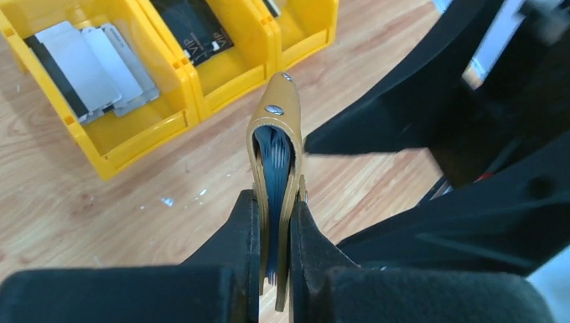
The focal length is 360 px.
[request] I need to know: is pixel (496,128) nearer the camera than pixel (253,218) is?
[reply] no
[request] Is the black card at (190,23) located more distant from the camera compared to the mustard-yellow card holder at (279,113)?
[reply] yes
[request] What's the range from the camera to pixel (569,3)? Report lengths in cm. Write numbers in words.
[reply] fifteen centimetres
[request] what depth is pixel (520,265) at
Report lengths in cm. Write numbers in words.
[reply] fourteen centimetres
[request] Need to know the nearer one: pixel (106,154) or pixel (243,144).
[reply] pixel (106,154)
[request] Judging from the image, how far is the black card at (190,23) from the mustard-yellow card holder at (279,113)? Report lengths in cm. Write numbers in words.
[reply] thirty-seven centimetres
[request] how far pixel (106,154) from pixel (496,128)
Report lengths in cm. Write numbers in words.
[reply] thirty-three centimetres
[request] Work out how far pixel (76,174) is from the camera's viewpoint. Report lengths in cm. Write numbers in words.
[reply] thirty-seven centimetres
